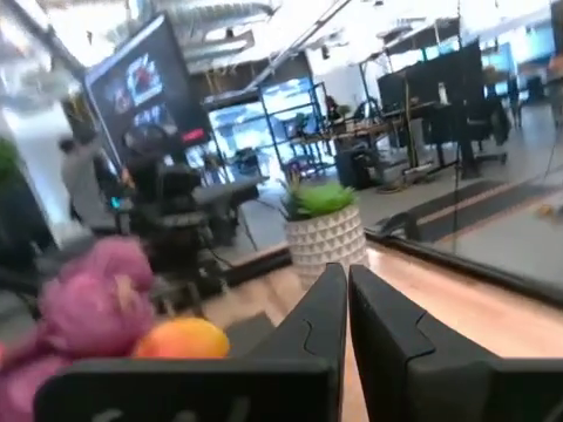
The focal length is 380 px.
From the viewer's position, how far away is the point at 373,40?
4755 mm

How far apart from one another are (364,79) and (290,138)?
1.225 meters

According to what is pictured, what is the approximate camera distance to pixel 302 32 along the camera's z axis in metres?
4.589

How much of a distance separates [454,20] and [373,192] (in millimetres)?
2347

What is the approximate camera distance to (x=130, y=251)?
12.03 inches

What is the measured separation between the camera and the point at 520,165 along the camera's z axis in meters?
3.917

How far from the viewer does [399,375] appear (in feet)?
0.200

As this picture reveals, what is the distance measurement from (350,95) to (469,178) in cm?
183.8

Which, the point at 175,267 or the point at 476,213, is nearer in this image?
the point at 175,267

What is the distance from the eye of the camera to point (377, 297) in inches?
3.19

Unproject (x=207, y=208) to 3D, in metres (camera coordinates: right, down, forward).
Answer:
(-0.117, -0.005, 0.621)

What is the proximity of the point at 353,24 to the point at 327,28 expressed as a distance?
1.089 ft

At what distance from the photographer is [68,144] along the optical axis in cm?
296.1

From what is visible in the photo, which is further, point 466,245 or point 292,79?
point 292,79

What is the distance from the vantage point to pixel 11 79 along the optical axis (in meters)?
3.237

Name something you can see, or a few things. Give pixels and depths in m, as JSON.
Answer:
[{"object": "potted succulent", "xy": [323, 229], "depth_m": 0.596}]

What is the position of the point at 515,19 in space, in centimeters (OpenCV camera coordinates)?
(263.3, -216.0, 406.9)

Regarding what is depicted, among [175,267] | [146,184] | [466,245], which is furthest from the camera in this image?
[466,245]
